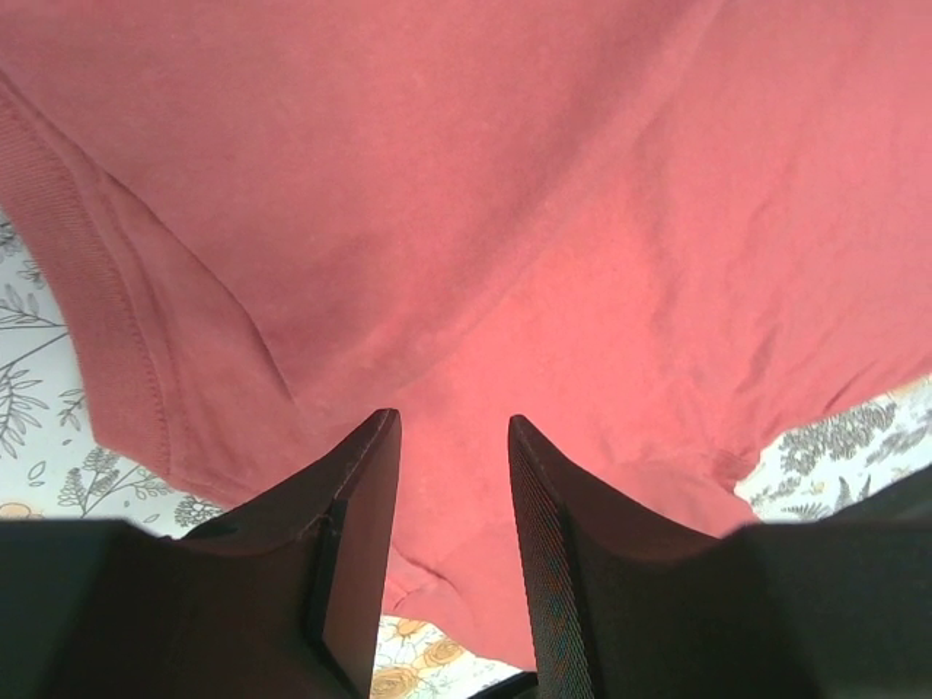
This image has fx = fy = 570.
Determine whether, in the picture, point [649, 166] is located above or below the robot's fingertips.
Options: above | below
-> above
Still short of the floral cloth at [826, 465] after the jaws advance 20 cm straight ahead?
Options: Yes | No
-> No
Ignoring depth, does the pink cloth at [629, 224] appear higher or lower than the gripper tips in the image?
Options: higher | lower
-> higher
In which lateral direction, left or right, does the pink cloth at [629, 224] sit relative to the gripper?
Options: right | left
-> right
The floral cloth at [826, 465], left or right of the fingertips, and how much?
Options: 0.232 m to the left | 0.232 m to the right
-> 0.232 m to the right
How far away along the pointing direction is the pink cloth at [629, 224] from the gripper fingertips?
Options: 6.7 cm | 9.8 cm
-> 9.8 cm
